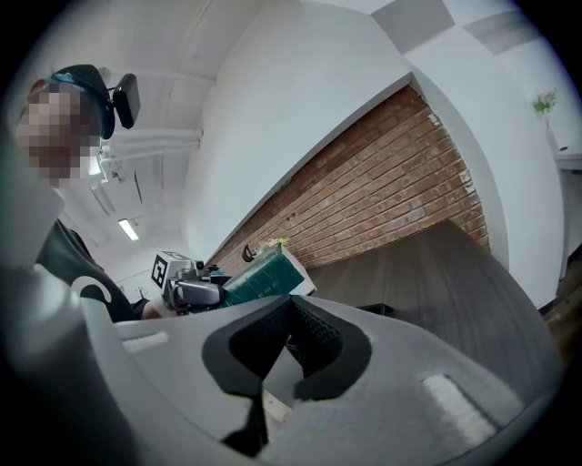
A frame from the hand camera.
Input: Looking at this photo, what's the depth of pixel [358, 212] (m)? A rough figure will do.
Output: 0.76
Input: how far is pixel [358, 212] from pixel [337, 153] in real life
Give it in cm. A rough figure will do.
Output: 37
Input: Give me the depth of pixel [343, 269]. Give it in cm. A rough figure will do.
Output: 74
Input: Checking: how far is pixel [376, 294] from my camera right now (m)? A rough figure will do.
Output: 0.40
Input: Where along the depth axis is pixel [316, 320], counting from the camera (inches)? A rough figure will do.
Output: 3
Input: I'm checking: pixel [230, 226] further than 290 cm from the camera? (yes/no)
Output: no
